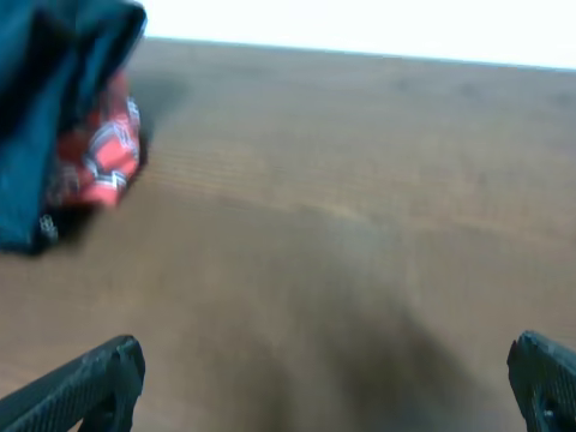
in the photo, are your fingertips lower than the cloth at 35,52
yes
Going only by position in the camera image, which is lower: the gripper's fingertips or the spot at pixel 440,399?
the spot at pixel 440,399
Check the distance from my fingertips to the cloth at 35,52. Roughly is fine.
30 centimeters
